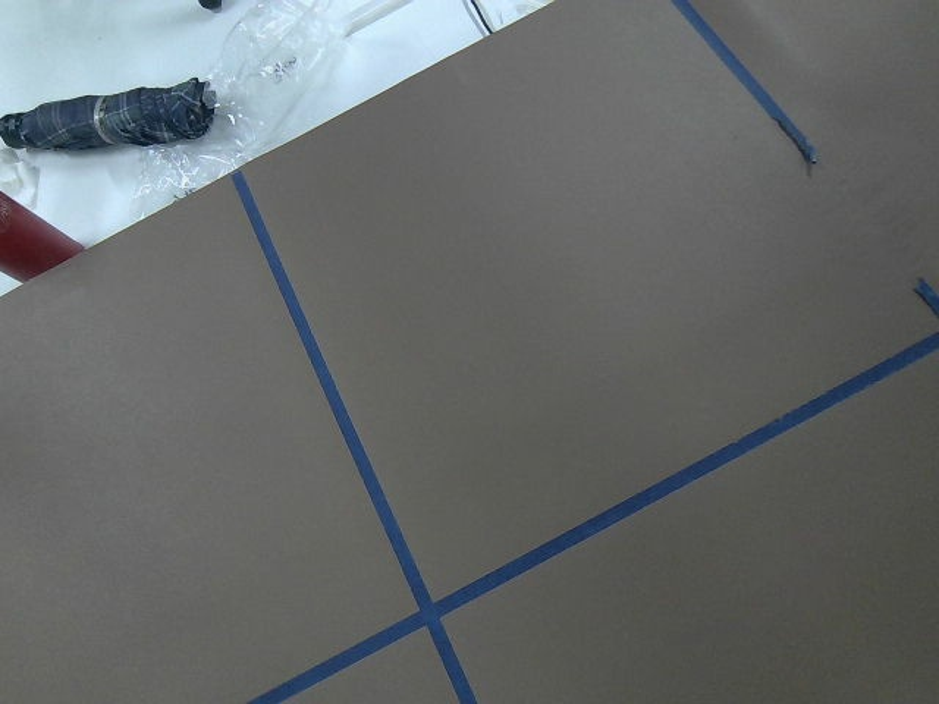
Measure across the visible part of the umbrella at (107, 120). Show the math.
Actual size ≈ 4.8 cm
Endpoints: (104, 96), (111, 142)
Size in pixels = √((111 − 104)² + (142 − 96)²) = 47 px
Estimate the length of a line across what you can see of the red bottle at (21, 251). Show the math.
Actual size ≈ 5.8 cm
Endpoints: (7, 273), (42, 220)
Size in pixels = √((42 − 7)² + (273 − 220)²) = 64 px
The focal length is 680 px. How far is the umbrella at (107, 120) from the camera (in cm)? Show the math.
Depth = focal length × actual size ÷ size in pixels = 680 × 4.8 ÷ 47 = 69.4 cm
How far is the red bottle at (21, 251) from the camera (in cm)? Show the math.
Depth = focal length × actual size ÷ size in pixels = 680 × 5.8 ÷ 64 = 61.6 cm
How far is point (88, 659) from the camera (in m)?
0.48
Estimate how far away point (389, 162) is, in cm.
56.9
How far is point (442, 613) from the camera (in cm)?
45.5
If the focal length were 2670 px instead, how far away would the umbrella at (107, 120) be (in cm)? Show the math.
Depth = focal length × actual size ÷ size in pixels = 2670 × 4.8 ÷ 47 = 272.7 cm
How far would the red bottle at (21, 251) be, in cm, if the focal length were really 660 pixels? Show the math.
Depth = focal length × actual size ÷ size in pixels = 660 × 5.8 ÷ 64 = 59.8 cm
